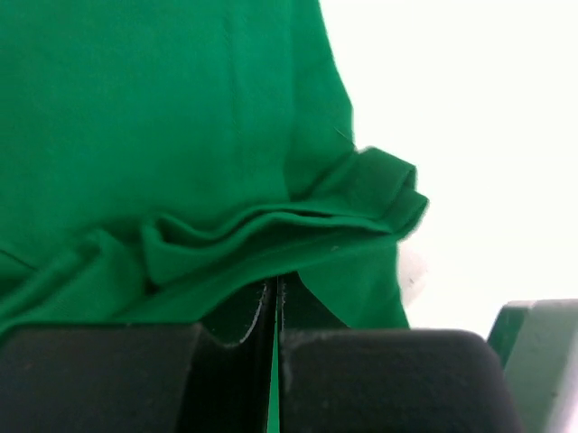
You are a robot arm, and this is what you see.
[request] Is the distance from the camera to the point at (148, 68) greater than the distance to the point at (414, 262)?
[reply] No.
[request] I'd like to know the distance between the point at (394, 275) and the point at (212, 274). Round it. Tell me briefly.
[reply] 10 cm or so.
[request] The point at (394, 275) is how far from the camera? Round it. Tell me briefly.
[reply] Looks like 19 cm.
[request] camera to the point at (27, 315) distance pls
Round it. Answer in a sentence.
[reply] That's 11 cm.
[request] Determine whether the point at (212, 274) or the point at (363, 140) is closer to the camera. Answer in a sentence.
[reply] That would be the point at (212, 274).
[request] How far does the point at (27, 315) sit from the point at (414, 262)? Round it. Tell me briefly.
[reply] roughly 19 cm
